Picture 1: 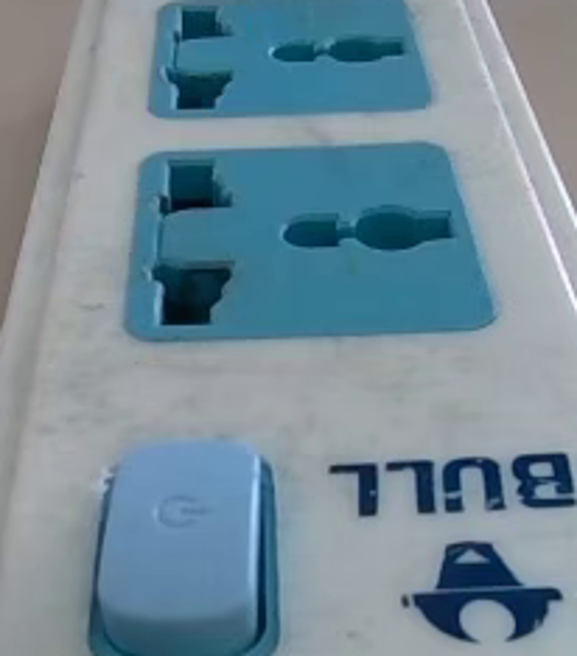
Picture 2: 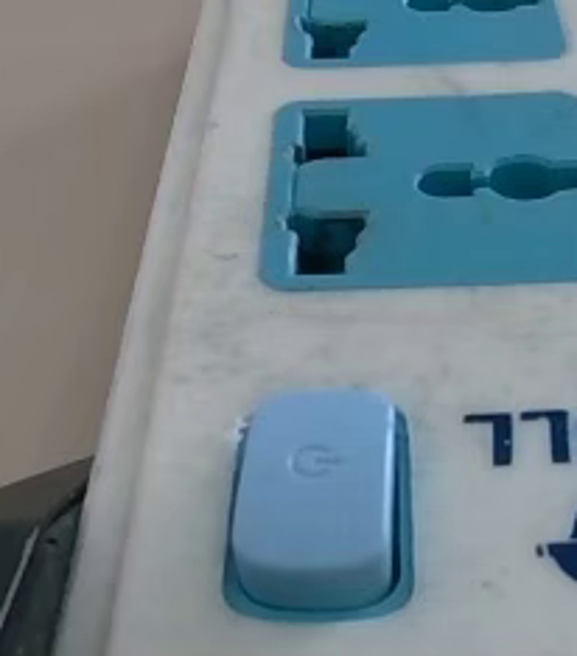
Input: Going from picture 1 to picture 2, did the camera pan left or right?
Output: left
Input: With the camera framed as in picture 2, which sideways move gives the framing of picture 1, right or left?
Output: right
